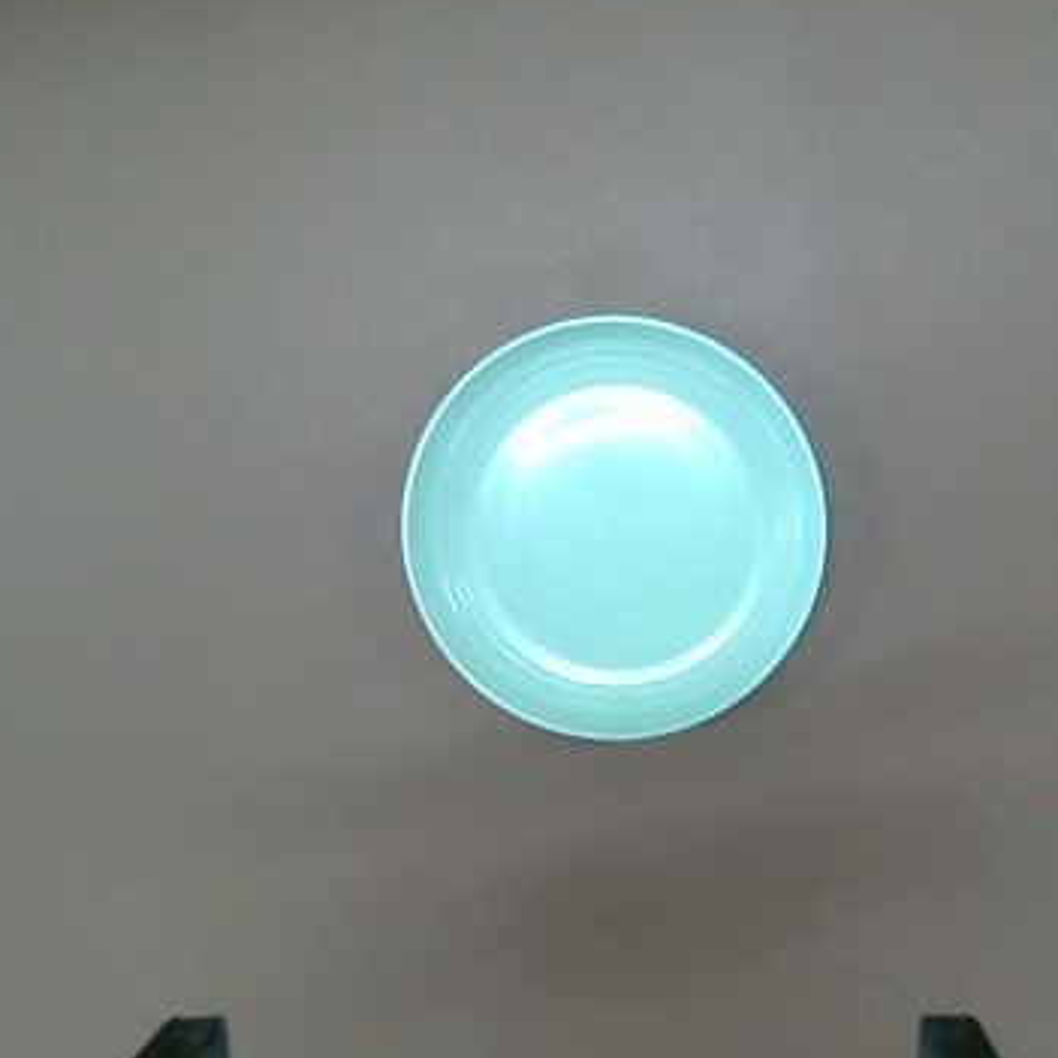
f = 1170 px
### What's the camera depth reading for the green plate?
21.9 in.

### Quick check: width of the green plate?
7.7 in.

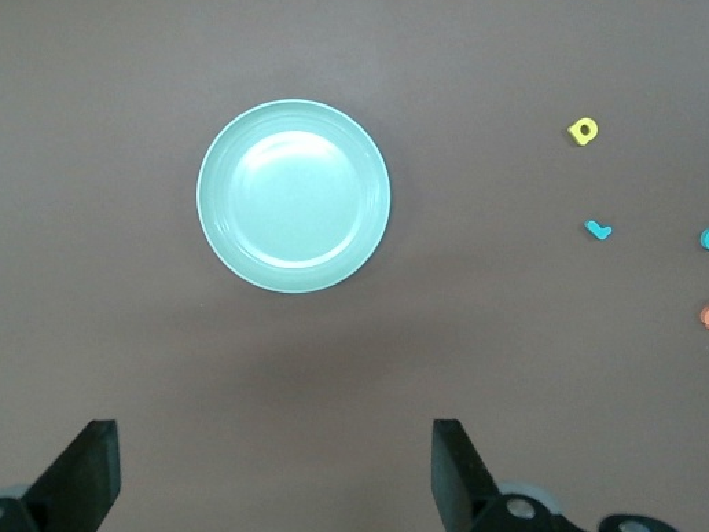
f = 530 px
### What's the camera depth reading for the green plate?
21.9 in.

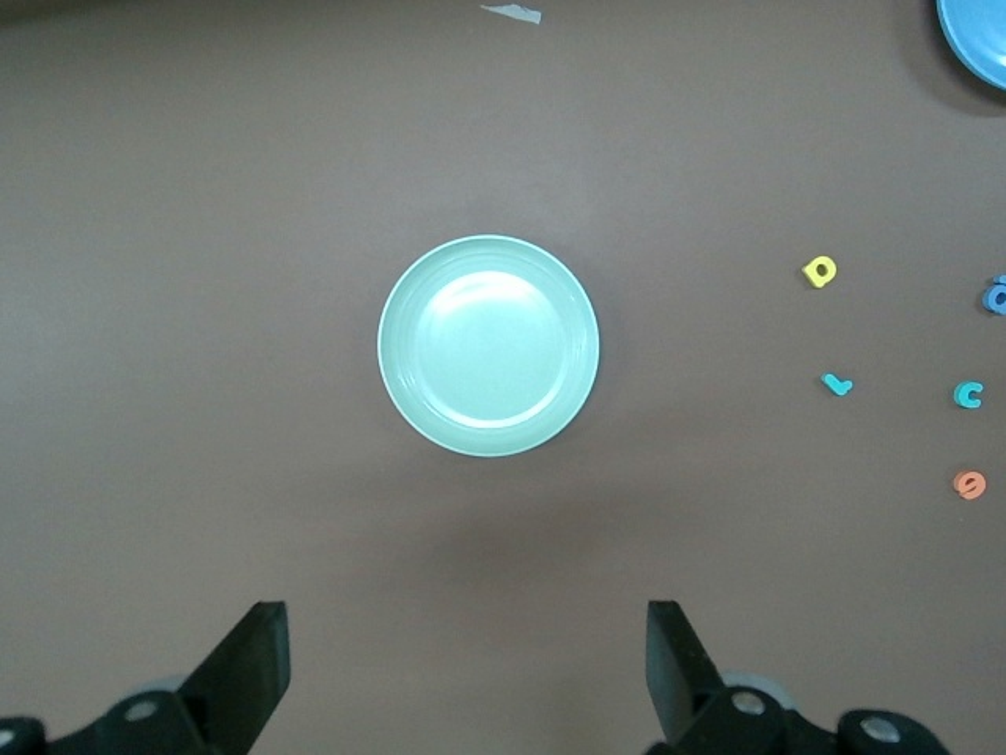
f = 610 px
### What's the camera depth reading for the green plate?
21.9 in.

